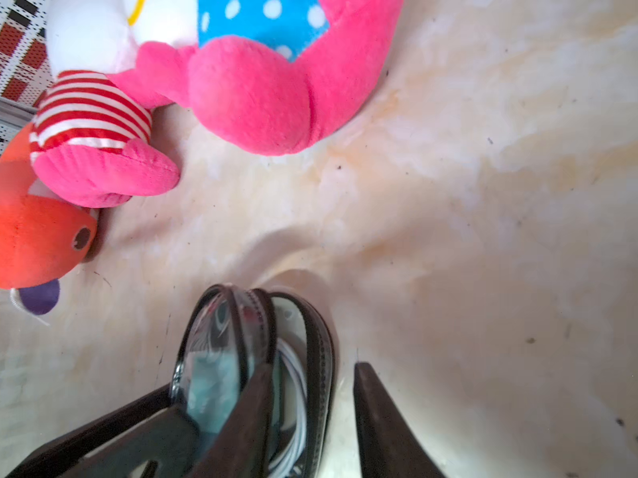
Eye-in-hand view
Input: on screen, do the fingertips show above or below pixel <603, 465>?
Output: above
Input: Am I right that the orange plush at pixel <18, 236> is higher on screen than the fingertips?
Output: yes
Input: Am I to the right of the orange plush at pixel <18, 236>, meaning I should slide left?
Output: yes
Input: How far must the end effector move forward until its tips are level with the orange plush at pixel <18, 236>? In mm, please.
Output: 130
